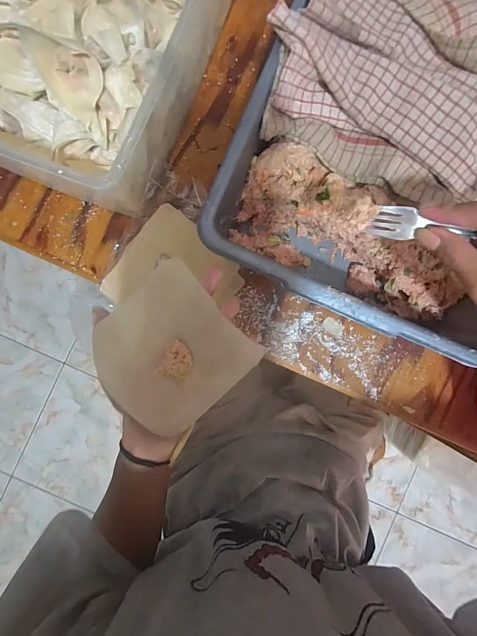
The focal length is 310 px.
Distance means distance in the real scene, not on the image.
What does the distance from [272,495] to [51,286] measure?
0.954 metres

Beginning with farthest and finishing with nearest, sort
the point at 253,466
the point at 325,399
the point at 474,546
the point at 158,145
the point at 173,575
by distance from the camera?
the point at 474,546
the point at 325,399
the point at 253,466
the point at 158,145
the point at 173,575

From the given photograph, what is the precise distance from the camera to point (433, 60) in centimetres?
32.9

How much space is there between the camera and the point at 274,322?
0.401 metres

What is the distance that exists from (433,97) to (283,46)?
0.486ft

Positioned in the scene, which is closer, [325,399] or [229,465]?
[229,465]

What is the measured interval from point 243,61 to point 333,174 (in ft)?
0.711

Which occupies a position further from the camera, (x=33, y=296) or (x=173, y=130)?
(x=33, y=296)

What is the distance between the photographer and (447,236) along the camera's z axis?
0.219 meters

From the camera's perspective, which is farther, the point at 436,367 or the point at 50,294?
the point at 50,294

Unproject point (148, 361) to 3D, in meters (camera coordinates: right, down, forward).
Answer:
(-0.081, 0.039, 0.280)

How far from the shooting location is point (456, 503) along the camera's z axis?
102.2cm

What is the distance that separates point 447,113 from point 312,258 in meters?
0.189

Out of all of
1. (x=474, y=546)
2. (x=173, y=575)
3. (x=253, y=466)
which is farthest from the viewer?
(x=474, y=546)

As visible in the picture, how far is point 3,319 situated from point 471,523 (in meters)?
1.676

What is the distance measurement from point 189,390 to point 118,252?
0.220 m

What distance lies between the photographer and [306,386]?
19.51 inches

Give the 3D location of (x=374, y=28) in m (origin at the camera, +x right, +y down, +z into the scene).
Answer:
(0.140, -0.297, 0.319)

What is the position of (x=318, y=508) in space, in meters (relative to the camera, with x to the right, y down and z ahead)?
(0.101, 0.239, 0.391)

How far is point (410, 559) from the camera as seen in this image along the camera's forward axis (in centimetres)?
103.1

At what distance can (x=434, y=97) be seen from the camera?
0.294 m

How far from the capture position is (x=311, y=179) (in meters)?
0.346

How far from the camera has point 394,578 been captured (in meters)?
0.292
